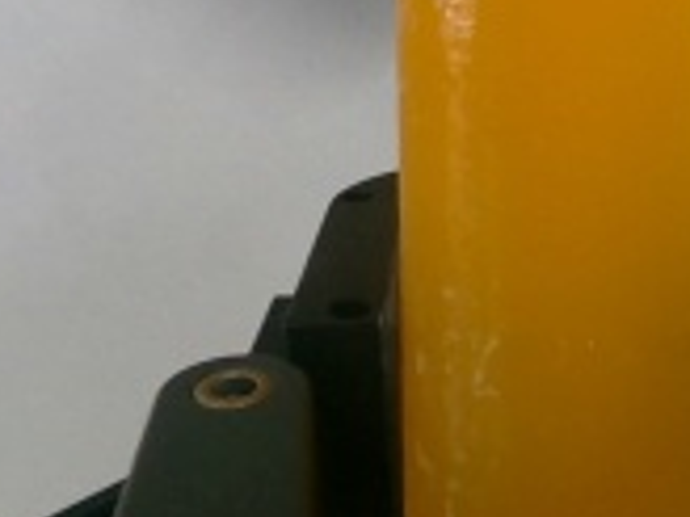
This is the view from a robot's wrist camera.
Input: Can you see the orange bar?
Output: Yep
